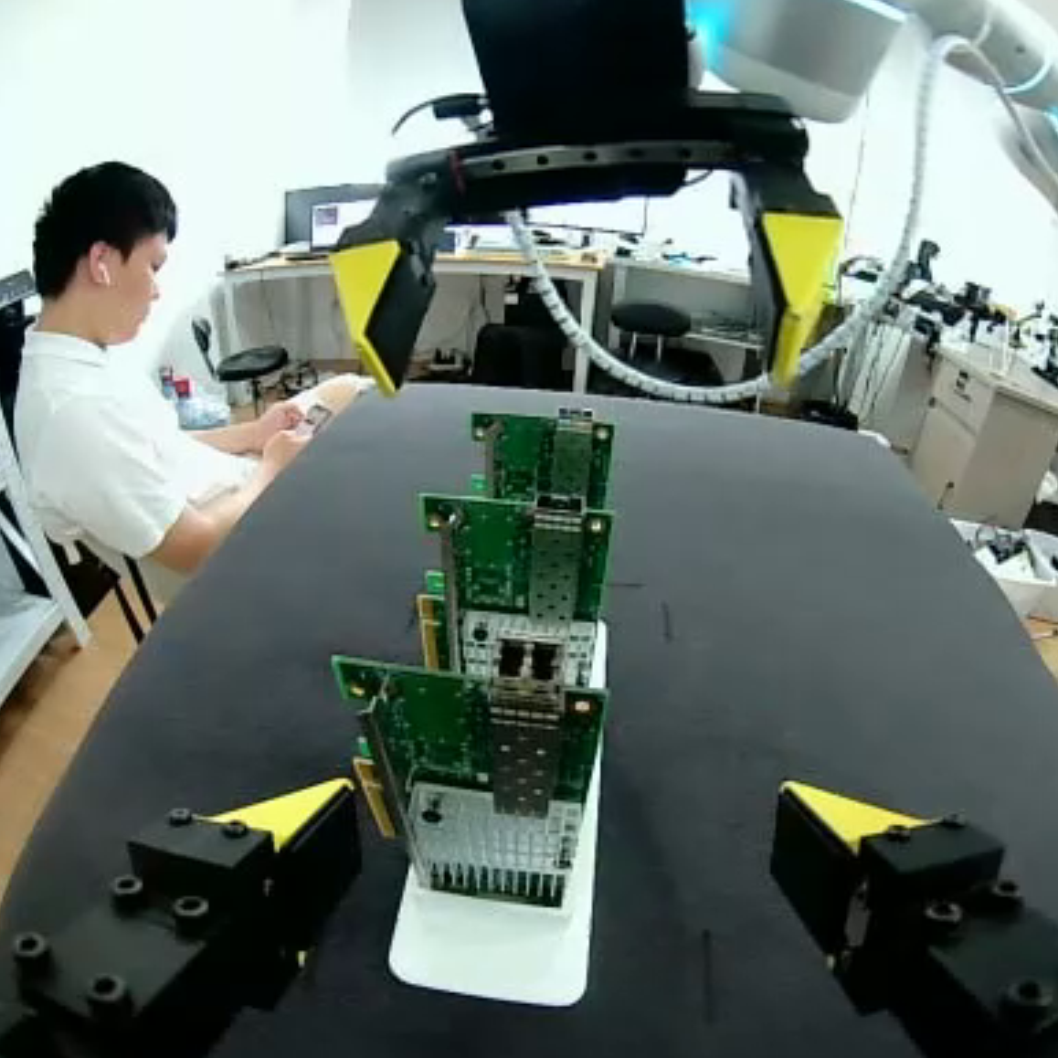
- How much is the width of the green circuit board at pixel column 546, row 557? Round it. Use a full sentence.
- The green circuit board at pixel column 546, row 557 is approximately 2 inches in width.
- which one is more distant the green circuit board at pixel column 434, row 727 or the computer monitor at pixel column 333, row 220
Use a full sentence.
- Of the green circuit board at pixel column 434, row 727 and the computer monitor at pixel column 333, row 220, the more distant from the viewpoint is the computer monitor.
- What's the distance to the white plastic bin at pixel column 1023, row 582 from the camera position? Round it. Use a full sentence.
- The z-distance from the camera to the white plastic bin at pixel column 1023, row 582 is 58 inches.
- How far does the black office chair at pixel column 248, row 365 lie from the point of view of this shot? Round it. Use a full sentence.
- The image puts the black office chair at pixel column 248, row 365 at a depth of 78 inches.
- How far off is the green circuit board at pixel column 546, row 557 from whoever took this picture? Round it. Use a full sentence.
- In camera coordinates, the green circuit board at pixel column 546, row 557 has a depth of 8 inches.
